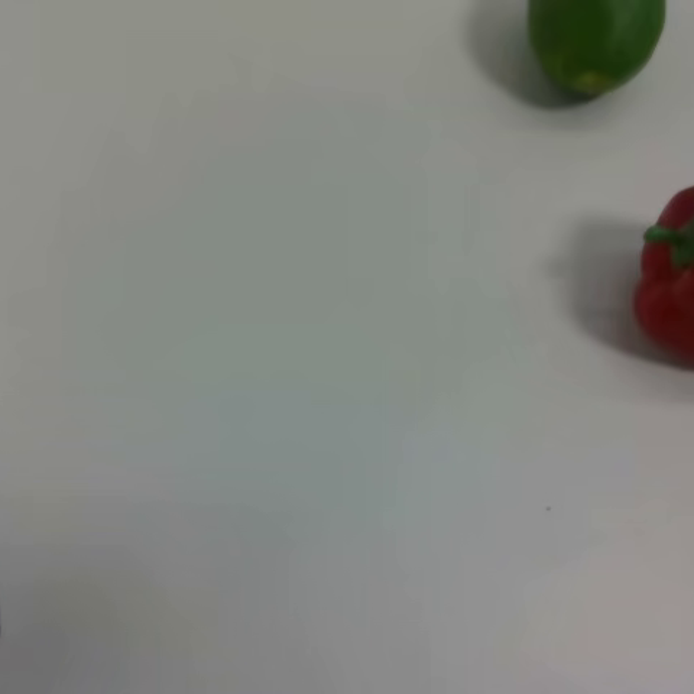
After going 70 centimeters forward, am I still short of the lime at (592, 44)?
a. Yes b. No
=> b. No
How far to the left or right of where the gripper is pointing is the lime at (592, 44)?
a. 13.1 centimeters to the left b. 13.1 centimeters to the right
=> b. 13.1 centimeters to the right
